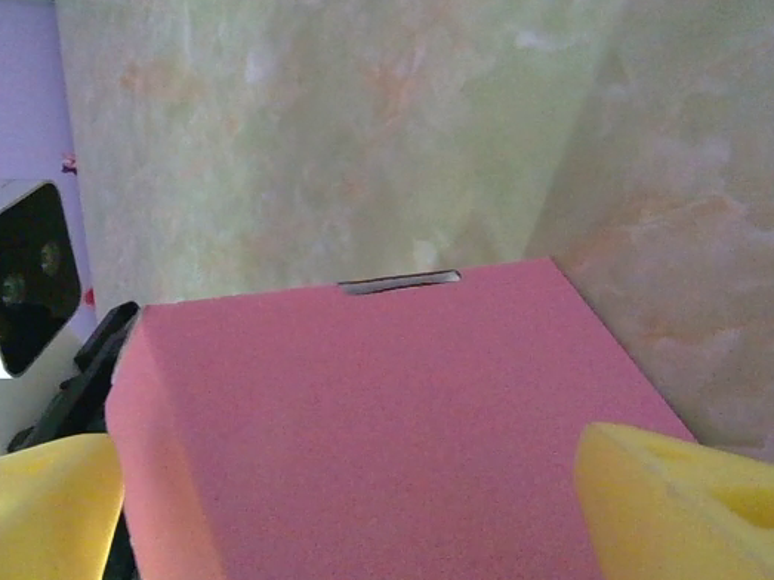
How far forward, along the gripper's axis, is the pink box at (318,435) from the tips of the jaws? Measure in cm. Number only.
1.5
